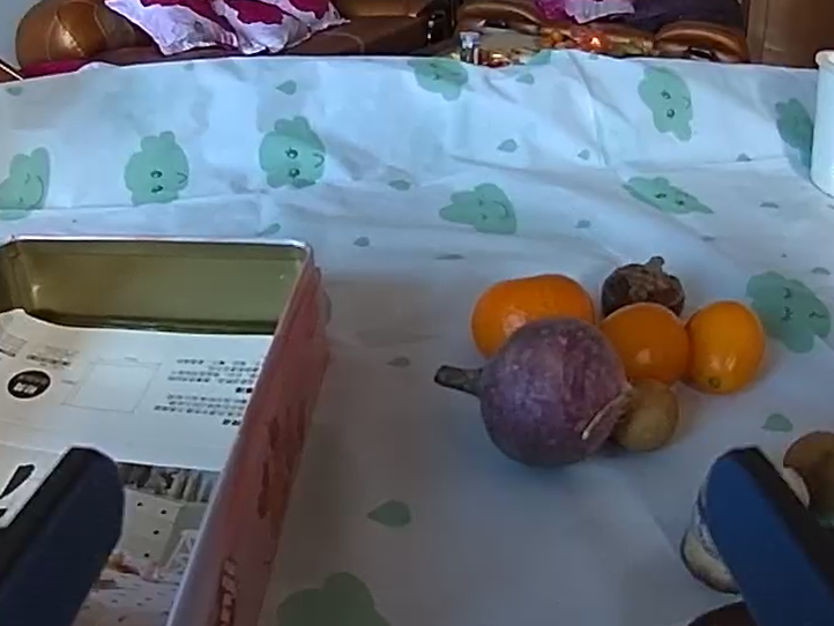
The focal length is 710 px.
To fit around the purple fruit, the fingers should spread 4.7 cm.
The z-distance from the camera to the purple fruit is 20.4 cm.
